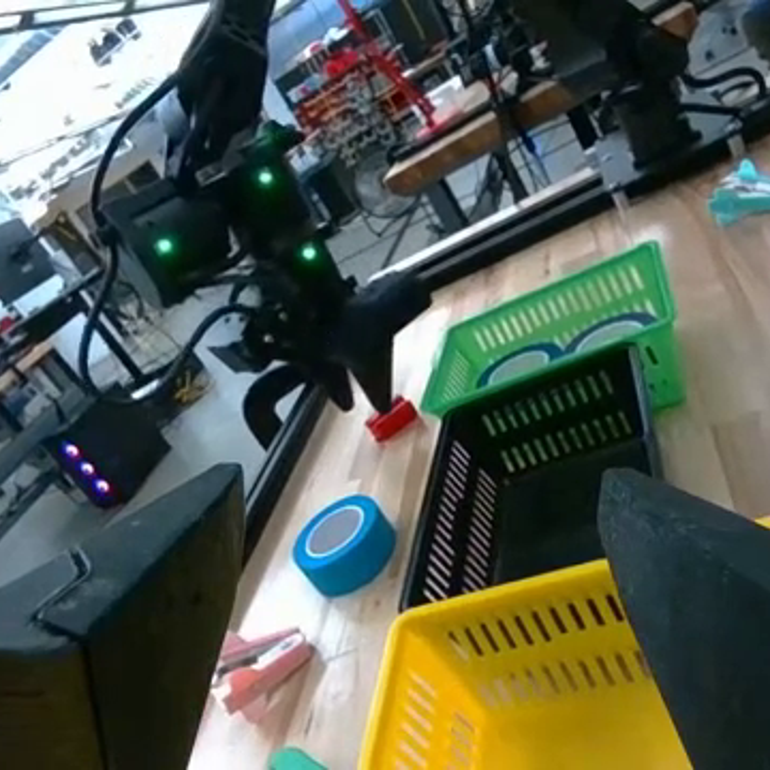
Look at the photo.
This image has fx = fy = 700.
> If this image were displayed mirrored, would the part of the yellow basket at <516, 687> show up on the left or right half? Return JSON.
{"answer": "left"}
> In a vertically flipped version of this photo, is the black bin at <535, 439> on the left or right? Return JSON.
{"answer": "right"}
